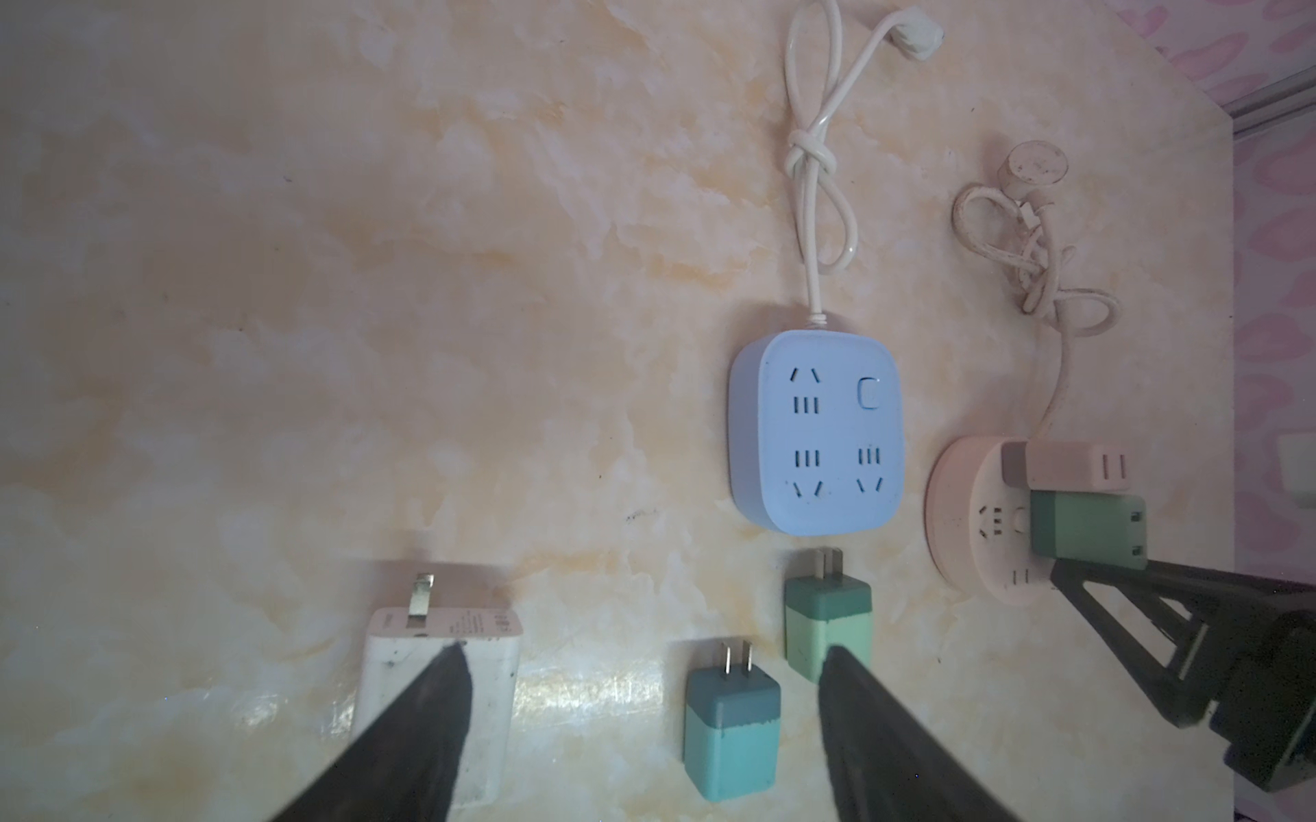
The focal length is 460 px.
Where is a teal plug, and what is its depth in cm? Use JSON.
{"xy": [733, 697], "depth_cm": 21.4}
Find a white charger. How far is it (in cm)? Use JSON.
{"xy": [408, 635], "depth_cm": 16.1}
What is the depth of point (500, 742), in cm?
17.0
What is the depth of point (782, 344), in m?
0.23
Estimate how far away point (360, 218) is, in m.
0.19
